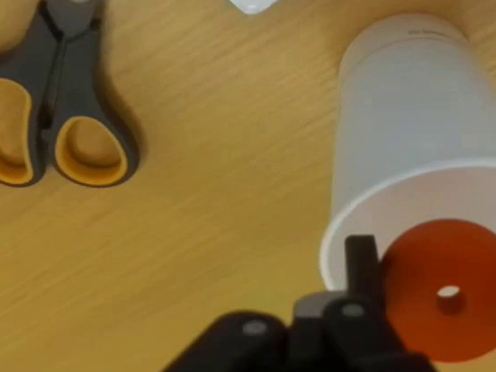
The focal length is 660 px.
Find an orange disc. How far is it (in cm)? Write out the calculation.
Pixel: (454, 337)
Edges: (448, 219), (459, 362)
Apparent span = sqrt((459 - 448)^2 + (362 - 219)^2) = 143 px
True span: about 3.8 cm
Depth = focal length * true span / apparent span = 660 * 3.8 / 143 = 17.5 cm
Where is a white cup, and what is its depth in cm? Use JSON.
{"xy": [419, 103], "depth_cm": 21.1}
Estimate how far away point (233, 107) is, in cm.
30.6
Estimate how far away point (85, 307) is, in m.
0.406
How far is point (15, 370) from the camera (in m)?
0.452
